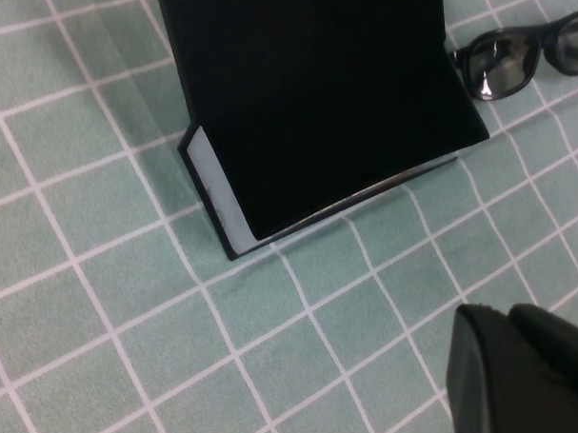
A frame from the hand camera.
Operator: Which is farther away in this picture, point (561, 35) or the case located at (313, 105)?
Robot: Point (561, 35).
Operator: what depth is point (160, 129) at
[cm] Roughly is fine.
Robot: ~30 cm.
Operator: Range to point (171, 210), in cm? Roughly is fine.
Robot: ~30 cm.
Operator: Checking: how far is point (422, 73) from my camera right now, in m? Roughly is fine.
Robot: ~0.32 m.
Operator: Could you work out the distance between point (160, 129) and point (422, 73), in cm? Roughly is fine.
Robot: ~15 cm.
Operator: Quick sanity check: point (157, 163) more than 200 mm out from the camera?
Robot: Yes.
